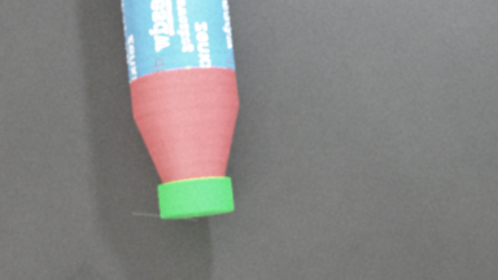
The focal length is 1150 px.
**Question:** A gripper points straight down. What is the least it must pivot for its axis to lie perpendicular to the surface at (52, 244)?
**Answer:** ~0 deg

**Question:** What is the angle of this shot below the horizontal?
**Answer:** ~83 deg

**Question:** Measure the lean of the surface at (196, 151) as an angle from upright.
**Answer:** ~69 deg

